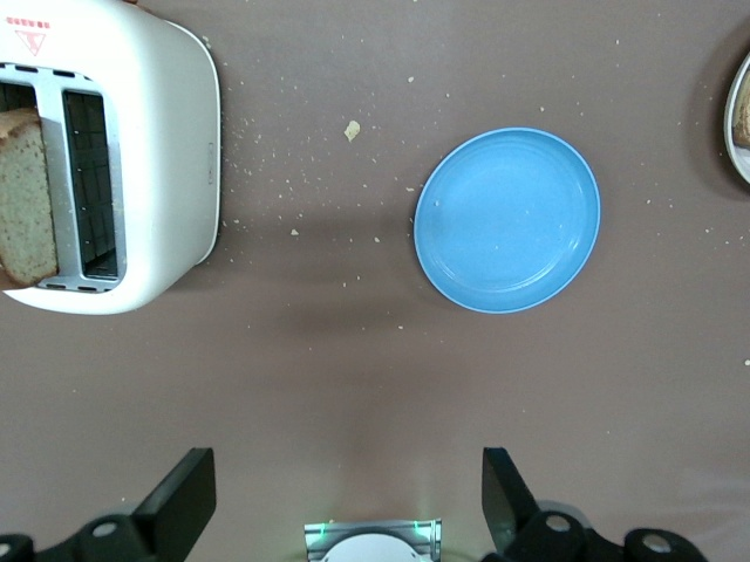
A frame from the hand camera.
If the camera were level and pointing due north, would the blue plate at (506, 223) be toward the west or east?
east
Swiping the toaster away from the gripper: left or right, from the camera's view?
left
